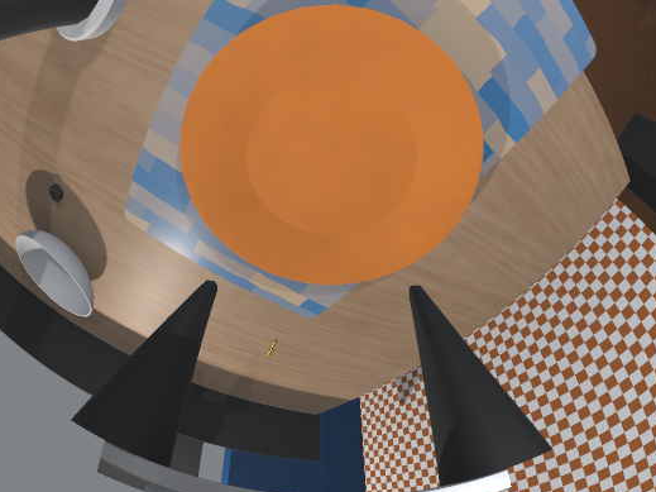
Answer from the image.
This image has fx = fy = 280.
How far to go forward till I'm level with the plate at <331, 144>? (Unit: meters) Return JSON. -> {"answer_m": 0.130}
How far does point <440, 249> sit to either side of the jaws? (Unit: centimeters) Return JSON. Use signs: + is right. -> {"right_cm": 11.8}
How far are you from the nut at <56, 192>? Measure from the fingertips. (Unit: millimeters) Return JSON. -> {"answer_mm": 349}
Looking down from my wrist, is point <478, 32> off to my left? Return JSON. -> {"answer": false}
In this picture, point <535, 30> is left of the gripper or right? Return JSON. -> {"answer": "right"}
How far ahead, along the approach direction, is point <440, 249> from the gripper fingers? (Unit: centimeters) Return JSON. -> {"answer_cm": 14.2}
